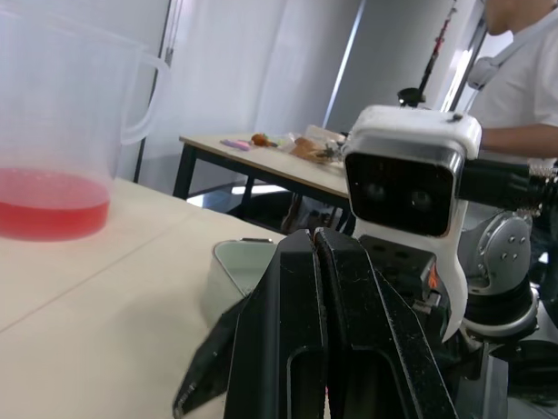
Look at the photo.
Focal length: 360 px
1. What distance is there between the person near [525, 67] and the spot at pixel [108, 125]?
~102.2 centimeters.
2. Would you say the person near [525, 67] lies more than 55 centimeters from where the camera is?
Yes.
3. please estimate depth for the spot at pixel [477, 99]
~100.9 centimeters.
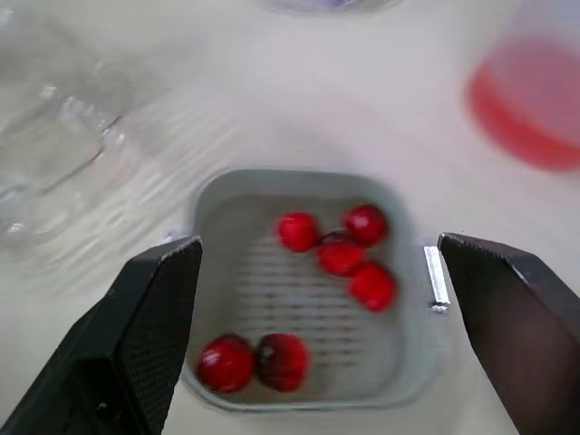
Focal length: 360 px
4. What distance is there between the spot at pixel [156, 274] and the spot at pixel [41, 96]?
~36.1 centimeters.
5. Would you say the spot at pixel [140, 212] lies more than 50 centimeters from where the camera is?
No.
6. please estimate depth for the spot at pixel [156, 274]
~6.9 centimeters.
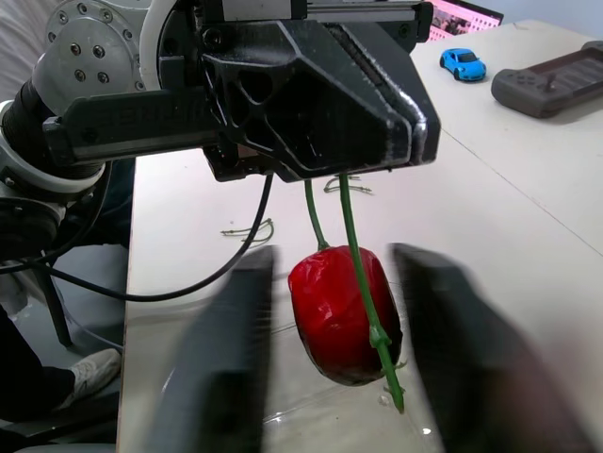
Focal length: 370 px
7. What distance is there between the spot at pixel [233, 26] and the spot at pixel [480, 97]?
~52.1 centimeters.
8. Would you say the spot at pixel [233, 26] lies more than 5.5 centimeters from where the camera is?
Yes.
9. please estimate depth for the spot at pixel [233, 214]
~38.3 centimeters.
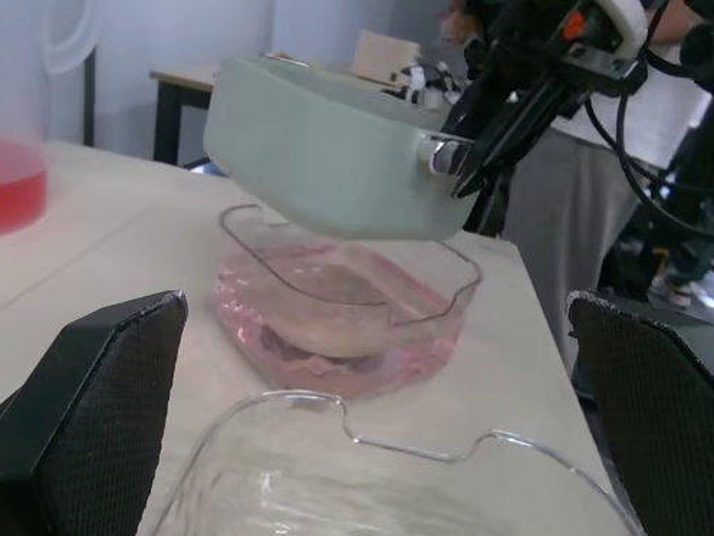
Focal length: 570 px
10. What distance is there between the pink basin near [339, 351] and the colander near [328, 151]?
~11.5 centimeters.
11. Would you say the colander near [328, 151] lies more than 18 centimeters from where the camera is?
Yes.
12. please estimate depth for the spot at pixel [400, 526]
~27.2 centimeters.
